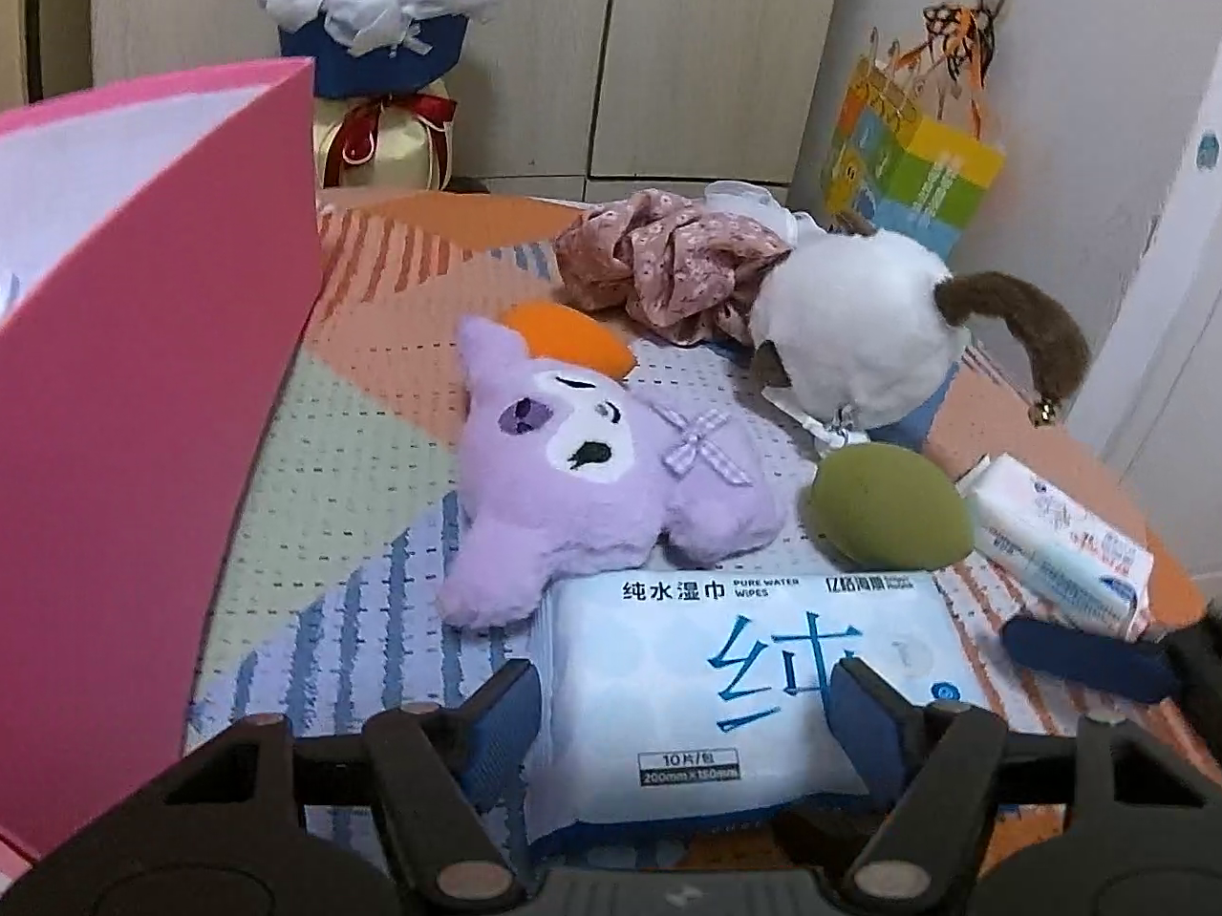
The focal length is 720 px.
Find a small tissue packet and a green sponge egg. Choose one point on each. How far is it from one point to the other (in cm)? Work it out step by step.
Small tissue packet: at (1054, 539), depth ≈ 22.5 cm
Green sponge egg: at (889, 504), depth ≈ 20.6 cm
Gap across the image ≈ 7.0 cm
Depth gap = 22.5 − 20.6 = 1.9 cm
Straight-line distance = √(gap across the image² + depth gap²) = √(7.0² + 1.9²) = 7.3 cm
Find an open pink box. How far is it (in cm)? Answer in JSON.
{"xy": [97, 452], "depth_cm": 10.3}
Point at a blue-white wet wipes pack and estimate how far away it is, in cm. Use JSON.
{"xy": [719, 683], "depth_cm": 16.1}
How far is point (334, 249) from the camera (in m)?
0.334
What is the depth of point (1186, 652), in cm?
14.7
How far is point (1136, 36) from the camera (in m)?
0.448
